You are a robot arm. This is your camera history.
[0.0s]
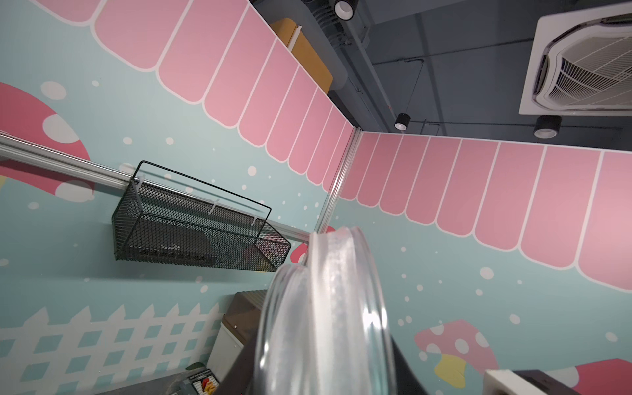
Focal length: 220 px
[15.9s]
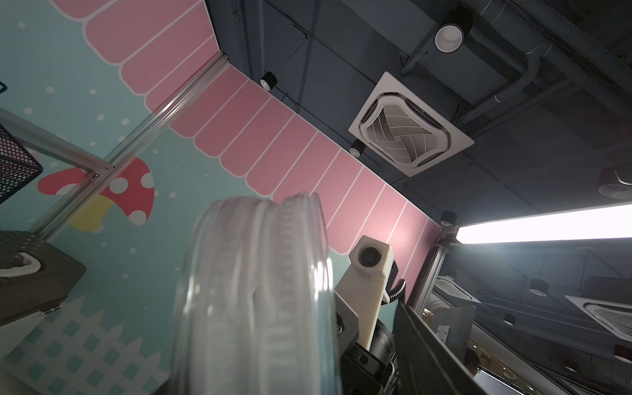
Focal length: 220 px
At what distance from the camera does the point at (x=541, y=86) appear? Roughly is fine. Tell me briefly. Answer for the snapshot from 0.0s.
1755 mm.
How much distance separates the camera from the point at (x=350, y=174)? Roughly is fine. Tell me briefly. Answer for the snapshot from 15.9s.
Maybe 808 mm.
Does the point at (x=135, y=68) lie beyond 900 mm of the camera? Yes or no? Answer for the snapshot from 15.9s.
No
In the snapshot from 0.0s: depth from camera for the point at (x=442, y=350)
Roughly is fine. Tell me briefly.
Somewhere near 617 mm.
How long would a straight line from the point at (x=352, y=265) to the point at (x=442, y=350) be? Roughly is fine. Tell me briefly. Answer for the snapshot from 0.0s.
~743 mm
